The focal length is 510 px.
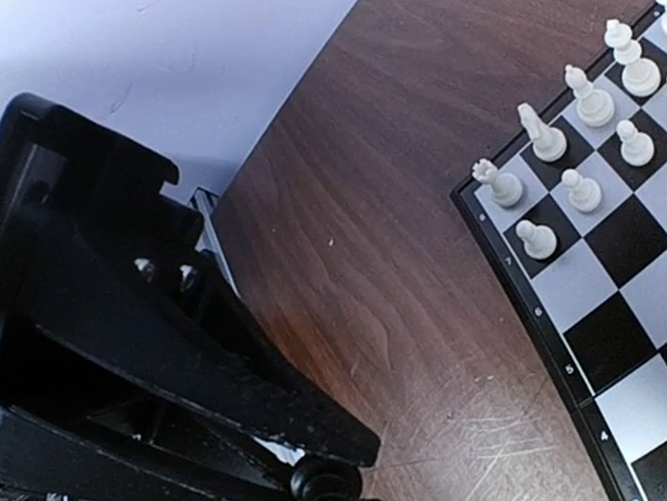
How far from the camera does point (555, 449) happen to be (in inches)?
7.95

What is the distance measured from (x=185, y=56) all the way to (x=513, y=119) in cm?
37.4

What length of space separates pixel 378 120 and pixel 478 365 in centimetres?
21.1

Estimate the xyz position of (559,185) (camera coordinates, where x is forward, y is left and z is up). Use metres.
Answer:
(0.229, -0.110, 0.032)

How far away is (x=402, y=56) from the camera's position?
38.8 cm

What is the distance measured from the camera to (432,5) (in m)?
0.381

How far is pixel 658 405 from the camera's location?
16.2 centimetres

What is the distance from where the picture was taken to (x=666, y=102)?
19.5cm

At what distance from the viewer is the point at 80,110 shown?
1.651 feet

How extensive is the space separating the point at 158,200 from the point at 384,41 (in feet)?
1.113

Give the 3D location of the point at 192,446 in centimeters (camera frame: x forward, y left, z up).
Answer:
(12.6, 3.7, -5.2)

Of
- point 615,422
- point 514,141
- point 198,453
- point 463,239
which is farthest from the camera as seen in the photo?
point 463,239

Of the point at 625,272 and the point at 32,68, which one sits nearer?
the point at 625,272

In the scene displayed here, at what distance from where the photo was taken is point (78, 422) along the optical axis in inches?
3.67

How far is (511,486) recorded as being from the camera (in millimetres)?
210

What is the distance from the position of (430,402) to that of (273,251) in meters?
0.213

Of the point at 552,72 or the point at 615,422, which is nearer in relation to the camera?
the point at 615,422

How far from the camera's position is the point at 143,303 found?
0.088 m

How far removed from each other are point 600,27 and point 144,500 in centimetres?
31.3

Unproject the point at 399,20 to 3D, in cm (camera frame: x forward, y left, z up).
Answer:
(41.0, -5.8, 20.0)

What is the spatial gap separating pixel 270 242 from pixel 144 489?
352 mm

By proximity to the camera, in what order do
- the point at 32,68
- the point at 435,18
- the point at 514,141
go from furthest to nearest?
the point at 32,68 > the point at 435,18 > the point at 514,141

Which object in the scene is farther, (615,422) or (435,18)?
(435,18)
